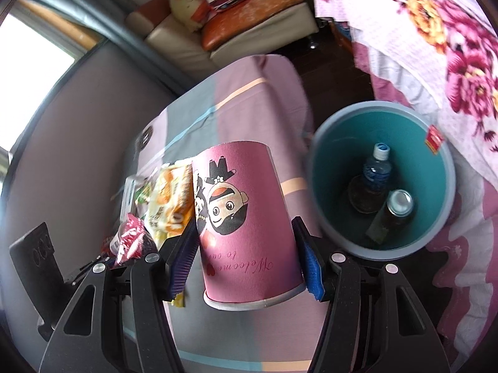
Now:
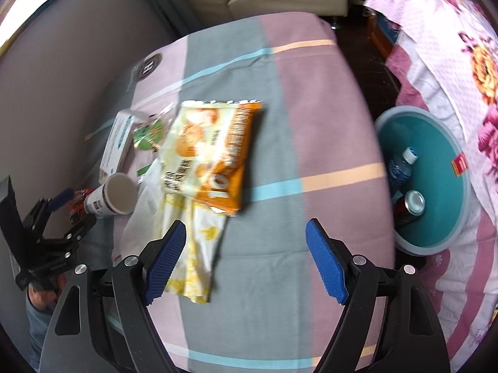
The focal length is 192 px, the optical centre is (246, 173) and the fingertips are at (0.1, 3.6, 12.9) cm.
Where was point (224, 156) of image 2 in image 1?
[179, 200]
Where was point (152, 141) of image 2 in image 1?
[145, 196]
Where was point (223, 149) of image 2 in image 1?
[178, 196]
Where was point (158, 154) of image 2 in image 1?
[148, 205]
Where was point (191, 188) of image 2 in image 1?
[162, 224]
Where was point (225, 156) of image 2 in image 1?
[179, 200]
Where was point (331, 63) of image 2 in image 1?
[256, 102]
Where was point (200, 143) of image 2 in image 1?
[169, 194]
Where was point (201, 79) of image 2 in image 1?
[175, 144]
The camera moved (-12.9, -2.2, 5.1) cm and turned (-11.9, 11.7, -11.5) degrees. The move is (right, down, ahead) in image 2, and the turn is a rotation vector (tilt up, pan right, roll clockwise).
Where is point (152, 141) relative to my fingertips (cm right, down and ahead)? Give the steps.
Same point in image 1: (145, 196)
Lens distortion: too large to triangulate
Estimated depth ≈ 22.4 cm
Right of the camera ≈ -12.2 cm
Down from the camera ≈ -4.2 cm
From the fingertips = (right, down, depth) - fingertips = (-12.2, -4.2, 22.4) - (0.1, 3.6, 12.9) = (-12.3, -7.8, 9.5) cm
Between the fingers? no
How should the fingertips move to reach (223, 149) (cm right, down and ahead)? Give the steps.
Same point in image 1: (178, 196)
Lens distortion: small
Corrected for the turn = (178, 196) rotated by (11.9, -11.7, 11.5) degrees = (130, 137)
Shift in x = 130 - 223 = -93 px
Pixels from centre = 130 - 246 = -116 px
Depth = (focal length * move right - pixels from centre * move ahead) / shift = (192 * (-12.9) - (-116) * 5.1) / (-93) = (-2476.8 - (-591.6)) / (-93) = -1885.2 / (-93) = 20.3 cm
Right of the camera = (x - centre x) * depth / focal length = (223 - 246) * 20.3 / 192 = -2.4 cm
Down from the camera = (y - centre y) * depth / focal length = (149 - 173) * 20.3 / 192 = -2.5 cm
From the fingertips = (right, down, depth) - fingertips = (-2.4, -2.5, 20.3) - (0.1, 3.6, 12.9) = (-2.5, -6.1, 7.4) cm
Between the fingers? no
